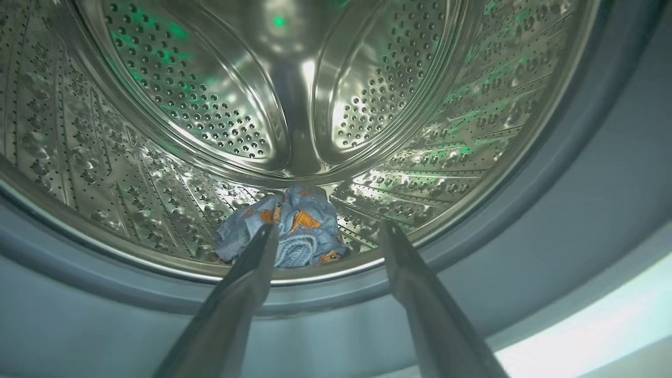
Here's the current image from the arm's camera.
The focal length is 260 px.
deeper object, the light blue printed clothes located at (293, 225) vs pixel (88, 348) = light blue printed clothes located at (293, 225)
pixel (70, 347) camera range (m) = 0.12
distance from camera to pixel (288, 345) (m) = 0.17
